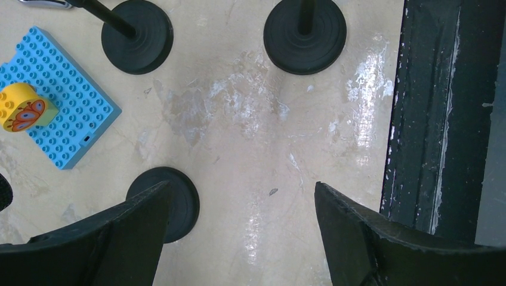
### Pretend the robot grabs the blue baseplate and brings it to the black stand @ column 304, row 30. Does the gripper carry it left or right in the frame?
Right.

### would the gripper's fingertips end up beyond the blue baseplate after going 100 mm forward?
No.

